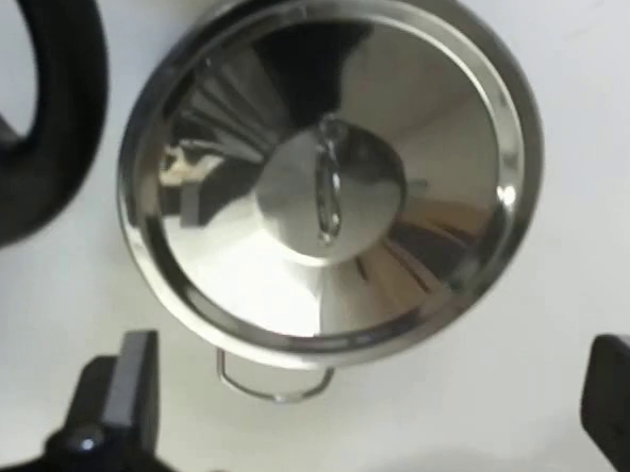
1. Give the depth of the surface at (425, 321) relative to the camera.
8.2 inches
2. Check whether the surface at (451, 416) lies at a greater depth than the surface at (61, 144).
yes
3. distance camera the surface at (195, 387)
11.3 inches
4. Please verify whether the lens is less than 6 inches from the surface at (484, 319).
no
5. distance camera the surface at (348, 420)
11.9 inches
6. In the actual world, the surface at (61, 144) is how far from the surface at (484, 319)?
7.6 inches
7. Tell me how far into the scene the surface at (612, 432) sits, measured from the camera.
6.2 inches
